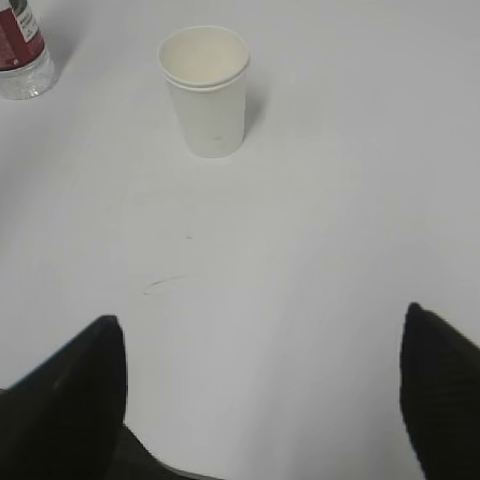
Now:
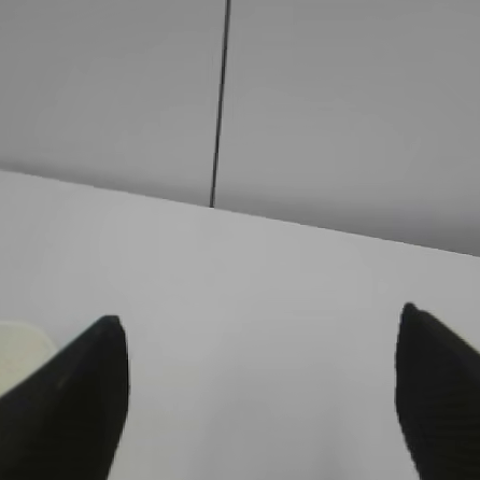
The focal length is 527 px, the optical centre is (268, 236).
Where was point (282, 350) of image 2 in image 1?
[386, 64]
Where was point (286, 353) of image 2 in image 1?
[390, 66]
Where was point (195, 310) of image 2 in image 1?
[316, 41]
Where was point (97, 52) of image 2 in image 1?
out of view
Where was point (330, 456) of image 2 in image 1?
[423, 125]
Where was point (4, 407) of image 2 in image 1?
on the gripper
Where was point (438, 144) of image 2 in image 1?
out of view
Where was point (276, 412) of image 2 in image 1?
[382, 102]
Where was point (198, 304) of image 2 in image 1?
[318, 37]
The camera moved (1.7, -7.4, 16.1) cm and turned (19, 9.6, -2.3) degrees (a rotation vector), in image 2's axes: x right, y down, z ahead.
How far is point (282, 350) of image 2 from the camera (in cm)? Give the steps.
In image 1: (386, 64)
Lens distortion: small
Without the rotation = (386, 64) rotated by (-19, -9.6, 2.3) degrees = (295, 249)
Shift in y = 249 − 350 = -101 px
Pixels from centre = 249 − 236 = 13 px
Depth = (focal length × move down − pixels from centre × move ahead) ÷ shift = (527 × (-7.4) − 13 × 16.1) ÷ (-101) = (-3899.8 − 209.3) ÷ (-101) = -4109.1 ÷ (-101) = 40.7 cm
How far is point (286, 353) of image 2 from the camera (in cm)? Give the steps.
In image 1: (390, 66)
Lens distortion: small
Without the rotation = (390, 66) rotated by (-19, -9.6, 2.3) degrees = (298, 251)
Shift in y = 251 − 353 = -102 px
Pixels from centre = 251 − 236 = 15 px
Depth = (focal length × move down − pixels from centre × move ahead) ÷ shift = (527 × (-7.4) − 15 × 16.1) ÷ (-102) = (-3899.8 − 241.5) ÷ (-102) = -4141.3 ÷ (-102) = 40.6 cm
